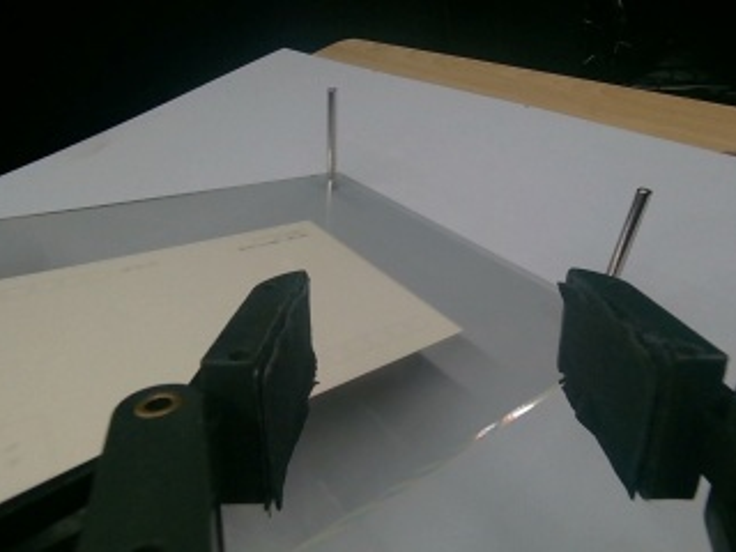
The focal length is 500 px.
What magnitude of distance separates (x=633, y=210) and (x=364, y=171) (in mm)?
218

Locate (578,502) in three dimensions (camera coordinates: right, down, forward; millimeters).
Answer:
(76, 81, 175)

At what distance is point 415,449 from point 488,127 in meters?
0.272

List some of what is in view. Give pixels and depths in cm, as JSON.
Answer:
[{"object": "paper", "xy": [79, 346], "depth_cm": 19.3}]

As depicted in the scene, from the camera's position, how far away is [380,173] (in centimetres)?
37.1

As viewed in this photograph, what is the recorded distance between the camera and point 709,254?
243mm

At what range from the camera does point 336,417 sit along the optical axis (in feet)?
0.732

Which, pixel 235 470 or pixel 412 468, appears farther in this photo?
pixel 412 468

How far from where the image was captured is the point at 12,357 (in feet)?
0.603

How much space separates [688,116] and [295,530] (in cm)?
39.3

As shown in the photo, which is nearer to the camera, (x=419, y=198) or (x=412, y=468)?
(x=412, y=468)

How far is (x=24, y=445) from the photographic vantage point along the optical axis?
5.94 inches

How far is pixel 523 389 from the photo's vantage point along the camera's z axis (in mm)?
212

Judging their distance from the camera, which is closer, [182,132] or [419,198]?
[419,198]

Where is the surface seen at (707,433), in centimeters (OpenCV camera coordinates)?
(4.7, 2.2, 6.6)

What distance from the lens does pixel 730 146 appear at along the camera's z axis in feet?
1.077

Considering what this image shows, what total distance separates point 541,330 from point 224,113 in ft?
1.391

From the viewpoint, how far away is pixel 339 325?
0.216m
